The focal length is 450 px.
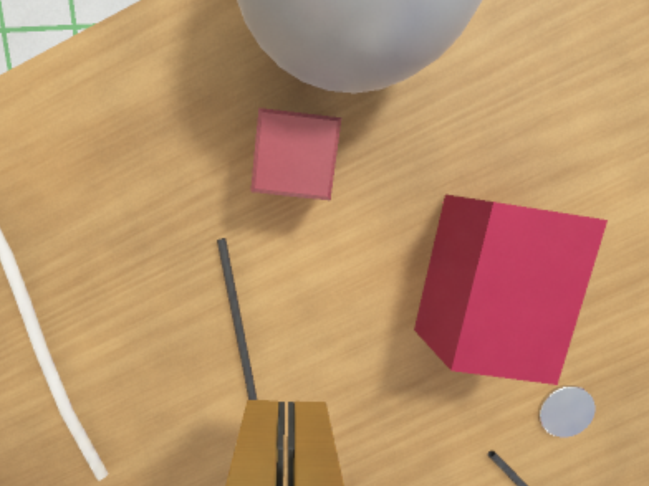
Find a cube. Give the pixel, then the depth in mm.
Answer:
(295, 154), 134 mm

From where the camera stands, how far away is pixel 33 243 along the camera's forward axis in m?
0.150

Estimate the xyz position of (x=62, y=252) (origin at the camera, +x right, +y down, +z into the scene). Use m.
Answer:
(-0.096, 0.004, 0.152)

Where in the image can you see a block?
(505, 288)

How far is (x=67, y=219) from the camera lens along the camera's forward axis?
5.91 inches

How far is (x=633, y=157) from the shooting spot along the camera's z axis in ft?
0.576

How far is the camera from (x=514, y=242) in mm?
137

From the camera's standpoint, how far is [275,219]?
161 millimetres

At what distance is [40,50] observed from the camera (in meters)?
0.140

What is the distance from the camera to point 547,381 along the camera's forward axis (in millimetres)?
147

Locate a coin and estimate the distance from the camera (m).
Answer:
[567, 410], 0.188 m

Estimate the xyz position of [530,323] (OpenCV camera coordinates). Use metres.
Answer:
(0.061, 0.025, 0.142)

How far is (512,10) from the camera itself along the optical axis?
161mm
